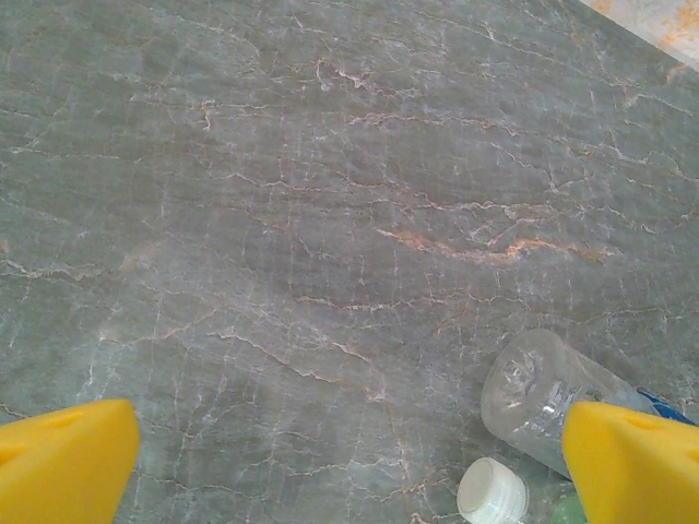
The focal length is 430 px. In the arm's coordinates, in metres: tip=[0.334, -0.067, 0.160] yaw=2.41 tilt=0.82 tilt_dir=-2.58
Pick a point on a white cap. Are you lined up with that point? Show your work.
White cap: pixel (492, 496)
Where the gripper would land if it went straight down: (275, 413)
Offset right in the picture ≈ 0.099 m
Offset up in the picture ≈ -0.037 m
Picture right, in the arm's axes = (cos(yaw), sin(yaw)) = (cos(2.41), sin(2.41)) = (-0.744, 0.668)
Picture up, in the arm's axes = (-sin(yaw), cos(yaw)) = (-0.668, -0.744)
Move = offset right × picture right + offset up × picture up = 0.099 × (-0.744, 0.668) + (-0.037) × (-0.668, -0.744) = (-0.049, 0.094) m
Target = tip + move = (0.334, -0.067) + (-0.049, 0.094) = (0.285, 0.027) m
Length of the move = √((-0.049)² + 0.094²) = 0.106 m
Lined up (within 0.02 m)? 0.106 ≥ 0.02, so no
